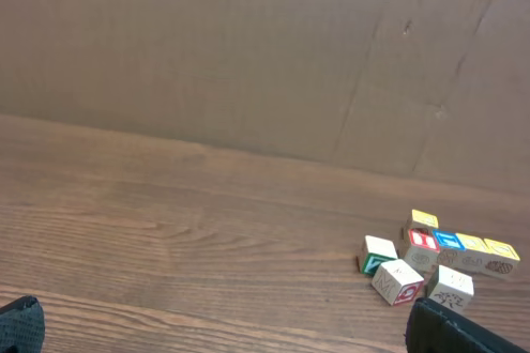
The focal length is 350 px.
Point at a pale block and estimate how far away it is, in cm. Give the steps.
Position in the image: (379, 251)
Opposite edges: (371, 274), (383, 239)
Size in the image = √((383 - 371)² + (274 - 239)²) = 37 px
Actual size ≈ 4.1 cm
Distance from the camera = focal length × actual size / size in the image = 350 × 4.1 / 37 = 38.8 cm
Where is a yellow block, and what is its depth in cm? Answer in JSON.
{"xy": [502, 249], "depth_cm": 39.6}
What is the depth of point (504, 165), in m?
0.593
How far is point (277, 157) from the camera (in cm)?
61.4
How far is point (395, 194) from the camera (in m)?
0.552
